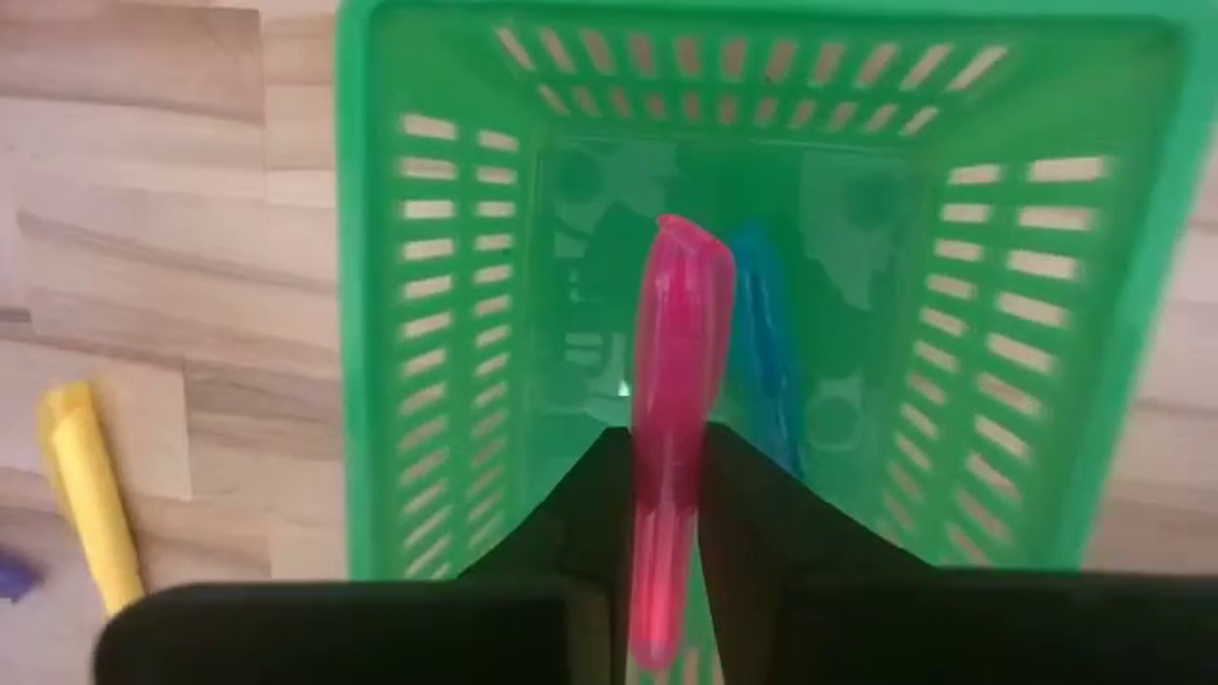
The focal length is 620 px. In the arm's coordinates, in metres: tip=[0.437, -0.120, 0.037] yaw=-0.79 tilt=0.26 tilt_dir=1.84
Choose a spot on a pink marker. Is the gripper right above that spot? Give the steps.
Pink marker: at (678, 381)
Going straight down, the gripper lands at: (663, 452)
Error right in the picture: about 0.003 m
Error up in the picture: about 0.016 m
Picture right, in the arm's axes = (cos(yaw), sin(yaw)) = (cos(-0.79), sin(-0.79)) = (0.704, -0.710)
Picture up, in the arm's axes = (-sin(yaw), cos(yaw)) = (0.710, 0.704)
Move = error right * picture right + error up * picture up = 0.003 * (0.704, -0.710) + 0.016 * (0.710, 0.704) = (0.013, 0.009) m
New position = tip + move = (0.437, -0.120) + (0.013, 0.009) = (0.450, -0.111) m
Length of the move = sqrt(0.013^2 + 0.009^2) = 0.016 m
Lined up (within 0.02 m)? 0.016 < 0.02, so yes
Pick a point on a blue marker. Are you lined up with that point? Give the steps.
Blue marker: at (766, 326)
Going straight down, the gripper lands at: (663, 452)
Error right in the picture: about 0.017 m
Error up in the picture: about 0.016 m
Picture right, in the arm's axes = (cos(yaw), sin(yaw)) = (cos(-0.79), sin(-0.79)) = (0.704, -0.710)
Picture up, in the arm's axes = (-sin(yaw), cos(yaw)) = (0.710, 0.704)
Move = error right * picture right + error up * picture up = 0.017 * (0.704, -0.710) + 0.016 * (0.710, 0.704) = (0.023, -0.001) m
New position = tip + move = (0.437, -0.120) + (0.023, -0.001) = (0.460, -0.121) m
Length of the move = sqrt(0.023^2 + (-0.001)^2) = 0.023 m
Lined up (within 0.02 m)? 0.023 >= 0.02, so no
